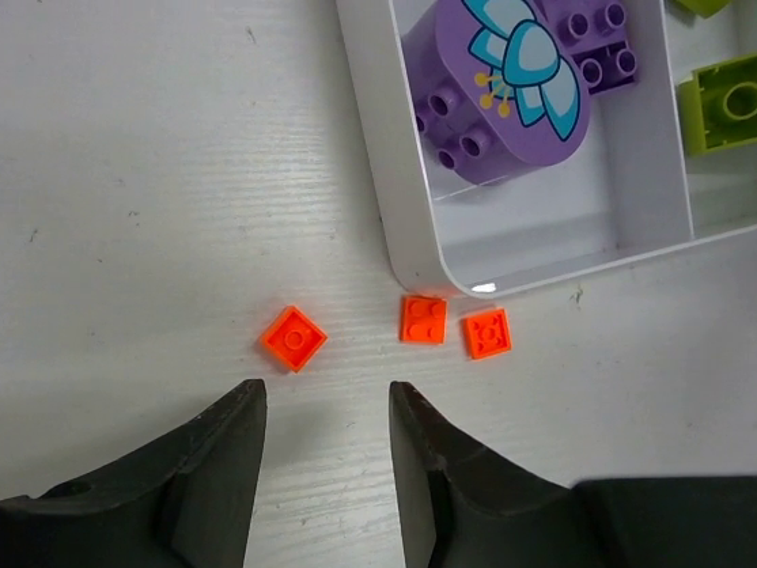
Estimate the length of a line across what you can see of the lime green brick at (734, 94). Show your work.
True size ~ 3.1 cm
Edges: (727, 61), (745, 144)
Apparent size = sqrt((745 - 727)**2 + (144 - 61)**2) = 85 px
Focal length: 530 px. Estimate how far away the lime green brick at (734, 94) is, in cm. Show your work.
Distance = focal length * true size / apparent size = 530 * 3.1 / 85 = 19.3 cm
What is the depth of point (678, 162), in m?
0.184
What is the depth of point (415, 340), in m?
0.191
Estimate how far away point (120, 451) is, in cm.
16.5
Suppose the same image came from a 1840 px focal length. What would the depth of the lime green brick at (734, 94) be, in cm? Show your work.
Distance = focal length * true size / apparent size = 1840 * 3.1 / 85 = 67.1 cm
